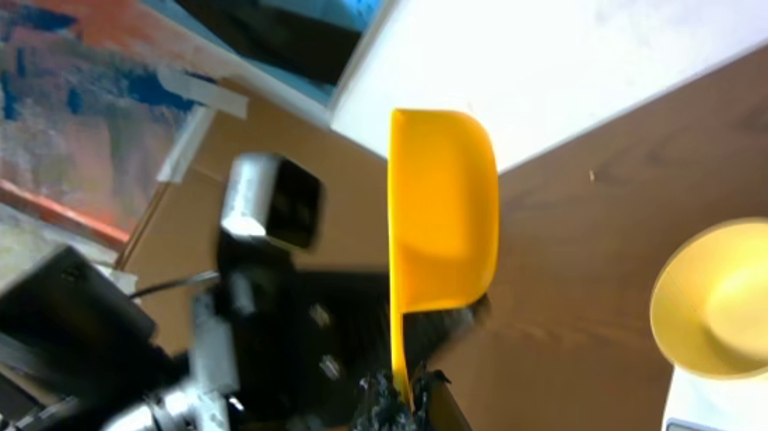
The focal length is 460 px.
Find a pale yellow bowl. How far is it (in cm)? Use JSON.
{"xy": [743, 294], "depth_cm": 34.5}
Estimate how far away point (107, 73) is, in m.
0.92
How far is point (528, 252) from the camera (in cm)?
72.3
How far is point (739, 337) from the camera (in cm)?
33.8
